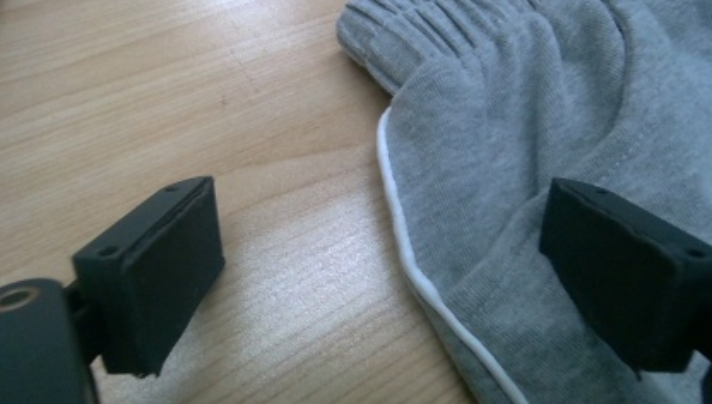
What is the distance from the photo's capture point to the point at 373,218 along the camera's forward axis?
0.348 feet

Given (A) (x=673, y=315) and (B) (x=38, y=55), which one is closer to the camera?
(A) (x=673, y=315)

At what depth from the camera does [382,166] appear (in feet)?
0.343

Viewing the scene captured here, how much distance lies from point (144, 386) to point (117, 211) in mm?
47

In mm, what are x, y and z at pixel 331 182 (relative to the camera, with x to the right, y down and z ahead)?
(-7, -6, 110)

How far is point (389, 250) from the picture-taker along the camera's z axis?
10.1 cm

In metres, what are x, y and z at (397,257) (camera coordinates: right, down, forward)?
(0.011, 0.015, 0.099)

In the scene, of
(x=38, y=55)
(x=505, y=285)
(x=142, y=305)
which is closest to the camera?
(x=142, y=305)

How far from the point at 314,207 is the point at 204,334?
0.140 ft

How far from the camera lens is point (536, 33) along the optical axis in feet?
0.420

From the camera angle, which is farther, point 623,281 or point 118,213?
point 118,213

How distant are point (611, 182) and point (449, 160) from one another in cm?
4.7

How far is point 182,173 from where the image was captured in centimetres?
10.9

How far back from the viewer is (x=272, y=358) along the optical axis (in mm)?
90

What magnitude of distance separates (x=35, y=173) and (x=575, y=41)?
0.179 meters

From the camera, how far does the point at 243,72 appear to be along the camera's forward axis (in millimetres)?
126

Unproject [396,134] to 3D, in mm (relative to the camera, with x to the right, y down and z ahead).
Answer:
(12, -20, 108)

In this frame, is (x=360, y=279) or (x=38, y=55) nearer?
(x=360, y=279)

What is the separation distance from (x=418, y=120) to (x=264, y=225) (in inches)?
2.08

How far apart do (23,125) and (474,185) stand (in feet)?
0.447

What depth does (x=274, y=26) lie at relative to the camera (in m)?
0.136

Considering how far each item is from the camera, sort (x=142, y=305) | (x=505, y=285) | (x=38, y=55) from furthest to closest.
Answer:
1. (x=38, y=55)
2. (x=505, y=285)
3. (x=142, y=305)

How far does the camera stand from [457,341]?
0.086 m
